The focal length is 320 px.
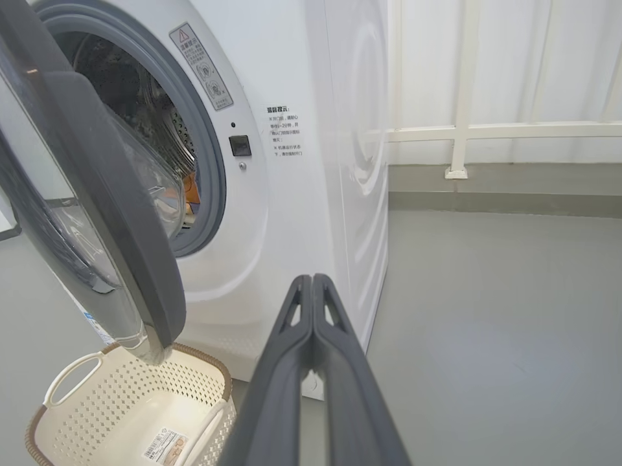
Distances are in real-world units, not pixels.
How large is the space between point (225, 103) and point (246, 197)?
9.7cm

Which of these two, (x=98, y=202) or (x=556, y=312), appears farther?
(x=556, y=312)

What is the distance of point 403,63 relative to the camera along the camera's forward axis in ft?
2.83

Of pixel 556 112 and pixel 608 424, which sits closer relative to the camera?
pixel 608 424

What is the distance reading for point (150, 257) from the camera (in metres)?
0.20

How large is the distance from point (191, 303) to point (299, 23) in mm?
392

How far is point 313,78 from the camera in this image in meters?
0.24

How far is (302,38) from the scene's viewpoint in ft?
0.75

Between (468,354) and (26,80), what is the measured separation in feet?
2.12

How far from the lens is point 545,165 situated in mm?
980

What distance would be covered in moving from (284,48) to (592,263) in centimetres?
82.7

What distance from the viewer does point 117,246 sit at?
7.41 inches

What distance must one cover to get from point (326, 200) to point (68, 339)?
783 millimetres

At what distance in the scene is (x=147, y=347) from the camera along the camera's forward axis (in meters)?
0.25

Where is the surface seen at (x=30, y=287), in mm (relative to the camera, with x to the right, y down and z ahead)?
(-883, 171, 949)

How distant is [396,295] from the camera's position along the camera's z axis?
27.80 inches

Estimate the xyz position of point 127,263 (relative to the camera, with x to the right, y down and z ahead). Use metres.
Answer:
(-0.115, 0.019, 0.195)

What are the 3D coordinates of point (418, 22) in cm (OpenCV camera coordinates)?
(27.3, -53.7, 80.1)

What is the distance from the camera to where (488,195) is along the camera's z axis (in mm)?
913

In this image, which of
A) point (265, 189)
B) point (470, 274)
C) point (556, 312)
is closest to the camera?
point (265, 189)

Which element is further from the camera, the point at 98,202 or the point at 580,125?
the point at 580,125

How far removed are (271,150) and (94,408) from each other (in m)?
0.53

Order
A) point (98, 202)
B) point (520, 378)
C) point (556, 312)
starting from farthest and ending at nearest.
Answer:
1. point (556, 312)
2. point (520, 378)
3. point (98, 202)
